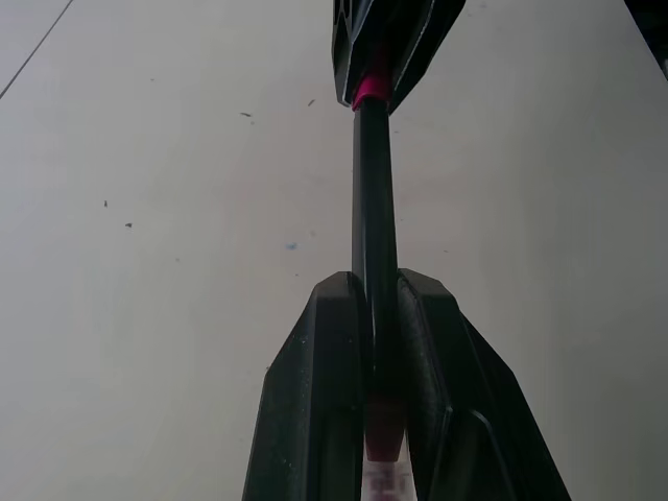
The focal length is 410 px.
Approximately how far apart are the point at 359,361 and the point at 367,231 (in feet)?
0.129

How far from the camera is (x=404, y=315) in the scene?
0.263 feet

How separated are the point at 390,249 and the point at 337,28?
74mm

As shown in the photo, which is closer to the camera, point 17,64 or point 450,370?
point 450,370

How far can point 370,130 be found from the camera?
109 mm

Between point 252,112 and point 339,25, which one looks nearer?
point 339,25

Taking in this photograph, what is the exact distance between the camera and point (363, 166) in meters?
0.105

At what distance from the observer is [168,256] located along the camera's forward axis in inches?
6.61

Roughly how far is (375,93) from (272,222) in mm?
77

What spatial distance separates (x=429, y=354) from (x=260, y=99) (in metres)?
0.187

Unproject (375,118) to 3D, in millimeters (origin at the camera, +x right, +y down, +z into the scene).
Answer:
(11, -36, 111)

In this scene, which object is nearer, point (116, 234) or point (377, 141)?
point (377, 141)

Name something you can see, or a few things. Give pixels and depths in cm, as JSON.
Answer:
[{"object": "cap", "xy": [367, 93], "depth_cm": 11.5}, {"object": "black shaft", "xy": [375, 199], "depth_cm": 10.0}]

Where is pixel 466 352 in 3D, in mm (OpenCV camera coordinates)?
(21, 16, 65)

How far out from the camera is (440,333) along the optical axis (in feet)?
0.222

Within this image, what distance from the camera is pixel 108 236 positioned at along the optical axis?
0.575 ft

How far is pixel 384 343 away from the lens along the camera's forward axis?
8.1cm

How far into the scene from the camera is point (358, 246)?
0.095m
